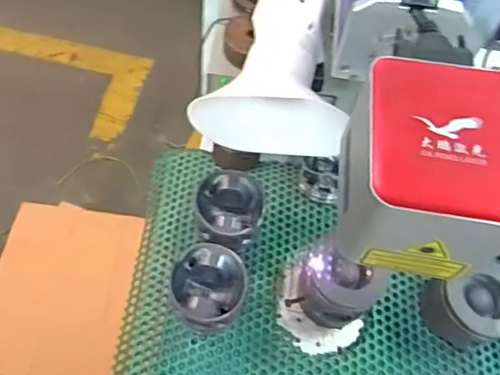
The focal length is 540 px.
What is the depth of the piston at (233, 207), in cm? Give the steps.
Opposite edges: (239, 171), (239, 254)
True size ~ 10.8 cm
Apparent size = 254 - 171 = 83 px
Depth = focal length * true size / apparent size = 540 * 10.8 / 83 = 70.3 cm
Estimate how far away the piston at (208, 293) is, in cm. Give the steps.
Opposite edges: (206, 242), (206, 333)
True size ~ 10.9 cm
Apparent size = 333 - 242 = 91 px
Depth = focal length * true size / apparent size = 540 * 10.9 / 91 = 64.7 cm
